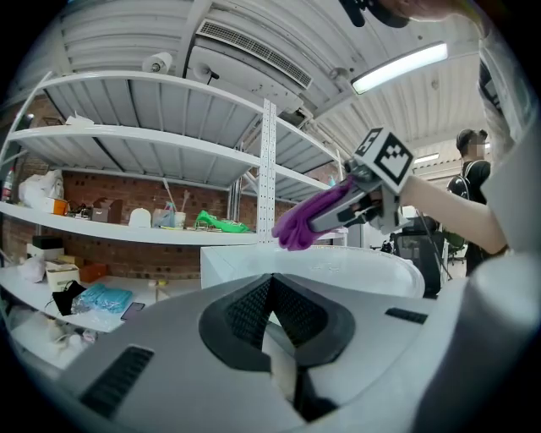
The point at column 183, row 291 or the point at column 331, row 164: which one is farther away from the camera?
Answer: The point at column 331, row 164 sits farther back.
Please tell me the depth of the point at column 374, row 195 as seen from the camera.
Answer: 15.4cm from the camera.
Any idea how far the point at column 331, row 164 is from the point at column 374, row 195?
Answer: I'd say 298.2cm.
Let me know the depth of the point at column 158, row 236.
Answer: Estimated at 39.0cm.
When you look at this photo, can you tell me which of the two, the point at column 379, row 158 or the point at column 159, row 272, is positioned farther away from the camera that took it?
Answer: The point at column 159, row 272 is deeper.
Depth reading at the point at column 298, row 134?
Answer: Close to 95.5cm.
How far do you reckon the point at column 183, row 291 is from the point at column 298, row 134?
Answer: Looks like 150.9cm.
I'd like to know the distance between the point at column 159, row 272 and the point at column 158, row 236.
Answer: Estimated: 79.2cm.
